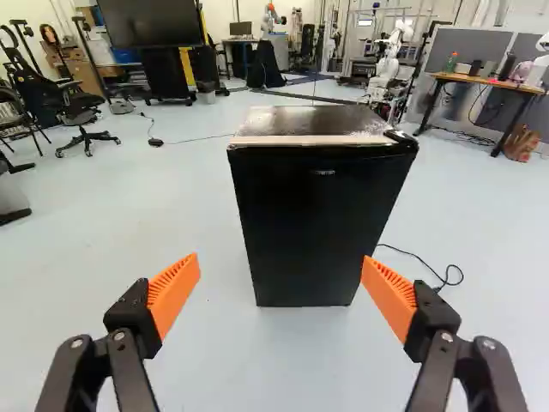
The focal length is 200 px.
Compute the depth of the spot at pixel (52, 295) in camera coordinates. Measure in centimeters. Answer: 103.9 cm
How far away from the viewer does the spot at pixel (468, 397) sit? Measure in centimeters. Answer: 9.5 cm
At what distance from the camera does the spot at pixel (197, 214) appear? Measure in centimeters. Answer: 156.3 cm
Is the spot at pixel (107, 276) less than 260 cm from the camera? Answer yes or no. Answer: Yes
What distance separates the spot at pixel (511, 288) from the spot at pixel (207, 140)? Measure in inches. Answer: 125.7 in
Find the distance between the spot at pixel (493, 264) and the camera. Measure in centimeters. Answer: 121.3 cm
